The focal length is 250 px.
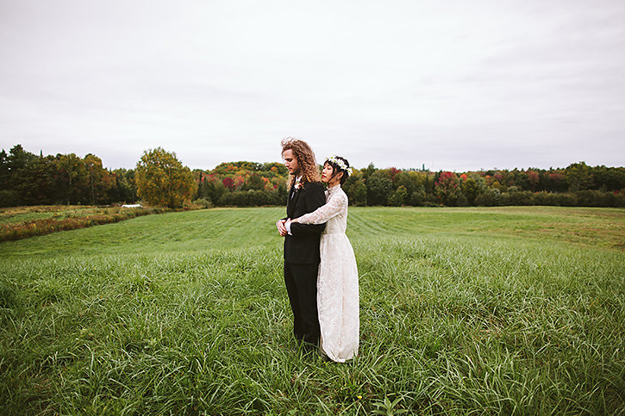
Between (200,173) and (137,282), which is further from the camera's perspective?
(200,173)

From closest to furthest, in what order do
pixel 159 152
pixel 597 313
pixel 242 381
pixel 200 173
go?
pixel 242 381 → pixel 597 313 → pixel 159 152 → pixel 200 173

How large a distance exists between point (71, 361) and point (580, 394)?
4687 millimetres

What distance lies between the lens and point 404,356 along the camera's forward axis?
8.15 ft

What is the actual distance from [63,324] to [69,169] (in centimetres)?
1431

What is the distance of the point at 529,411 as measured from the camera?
1.83m

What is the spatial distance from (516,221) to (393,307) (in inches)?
990

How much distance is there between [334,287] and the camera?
2.47 meters

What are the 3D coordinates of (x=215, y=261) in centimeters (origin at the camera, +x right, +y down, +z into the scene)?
(-237, 130, 597)

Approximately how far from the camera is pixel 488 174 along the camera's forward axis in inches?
2117

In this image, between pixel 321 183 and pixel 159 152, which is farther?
pixel 159 152

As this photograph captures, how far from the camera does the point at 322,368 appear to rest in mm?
2405

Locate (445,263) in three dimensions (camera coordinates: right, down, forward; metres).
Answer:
(2.91, 1.23, 5.42)

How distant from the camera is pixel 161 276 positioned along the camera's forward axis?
4872mm

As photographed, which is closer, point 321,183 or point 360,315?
point 321,183

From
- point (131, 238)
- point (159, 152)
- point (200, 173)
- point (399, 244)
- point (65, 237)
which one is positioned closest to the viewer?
point (399, 244)

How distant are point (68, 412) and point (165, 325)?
3.75ft

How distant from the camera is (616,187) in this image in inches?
558

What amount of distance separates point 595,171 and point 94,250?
106ft

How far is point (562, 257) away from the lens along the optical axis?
6255 millimetres

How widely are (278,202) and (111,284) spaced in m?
45.8

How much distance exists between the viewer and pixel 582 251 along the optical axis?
804 centimetres

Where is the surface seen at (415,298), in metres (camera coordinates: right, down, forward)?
(1.58, 1.39, 3.79)
